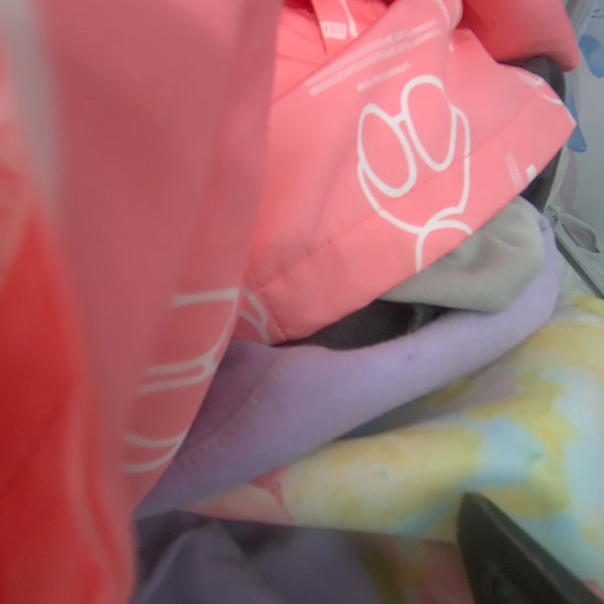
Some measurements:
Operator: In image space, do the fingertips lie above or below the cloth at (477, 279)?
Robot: below
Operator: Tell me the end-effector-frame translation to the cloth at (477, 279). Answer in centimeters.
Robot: 6.1 cm right, 4.0 cm up, 4.2 cm forward
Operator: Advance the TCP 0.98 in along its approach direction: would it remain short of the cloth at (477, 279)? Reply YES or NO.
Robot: YES
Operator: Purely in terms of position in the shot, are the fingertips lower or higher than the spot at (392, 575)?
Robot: higher
